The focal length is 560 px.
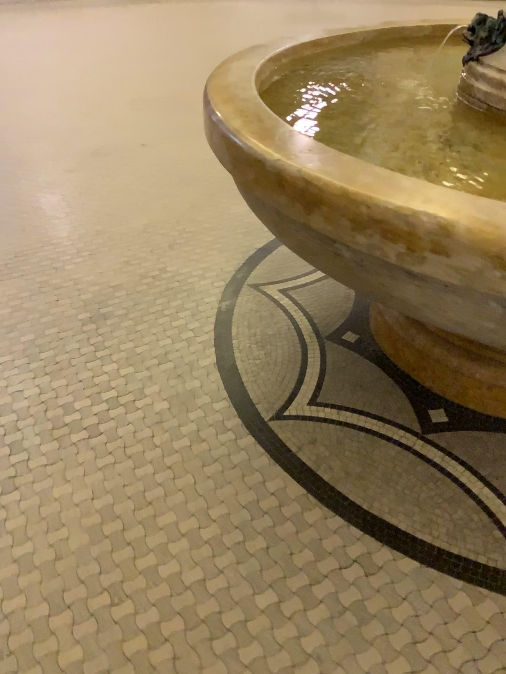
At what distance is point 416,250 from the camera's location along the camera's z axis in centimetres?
85

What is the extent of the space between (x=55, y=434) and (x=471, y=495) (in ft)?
3.62

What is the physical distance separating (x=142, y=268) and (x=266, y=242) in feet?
1.81

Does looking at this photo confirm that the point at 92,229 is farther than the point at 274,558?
Yes

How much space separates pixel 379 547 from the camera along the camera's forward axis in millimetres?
1271

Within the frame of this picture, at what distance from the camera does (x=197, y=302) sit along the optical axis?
2.04 meters

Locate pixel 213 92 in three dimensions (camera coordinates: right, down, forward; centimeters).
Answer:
(-10, -59, 139)

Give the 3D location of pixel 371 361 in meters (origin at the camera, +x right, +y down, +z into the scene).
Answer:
(0.39, 0.10, 1.80)

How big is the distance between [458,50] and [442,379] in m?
1.24

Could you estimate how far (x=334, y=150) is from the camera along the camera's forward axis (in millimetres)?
1457

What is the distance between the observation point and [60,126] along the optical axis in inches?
143

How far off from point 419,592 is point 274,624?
1.04 ft

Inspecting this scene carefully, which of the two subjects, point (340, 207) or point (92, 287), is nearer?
point (340, 207)

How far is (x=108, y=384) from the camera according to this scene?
169cm

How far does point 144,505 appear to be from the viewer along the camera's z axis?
4.46 feet

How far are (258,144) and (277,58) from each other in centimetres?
83

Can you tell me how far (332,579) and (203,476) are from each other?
40 cm

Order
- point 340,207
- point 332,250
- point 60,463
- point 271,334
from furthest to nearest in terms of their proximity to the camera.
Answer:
1. point 271,334
2. point 60,463
3. point 332,250
4. point 340,207

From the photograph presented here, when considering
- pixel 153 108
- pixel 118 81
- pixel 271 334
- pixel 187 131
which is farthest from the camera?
pixel 118 81

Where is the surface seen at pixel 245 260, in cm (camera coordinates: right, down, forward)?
(-3, -28, 228)

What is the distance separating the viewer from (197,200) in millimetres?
2748

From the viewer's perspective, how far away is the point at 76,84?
443 centimetres

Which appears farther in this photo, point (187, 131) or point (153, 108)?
point (153, 108)
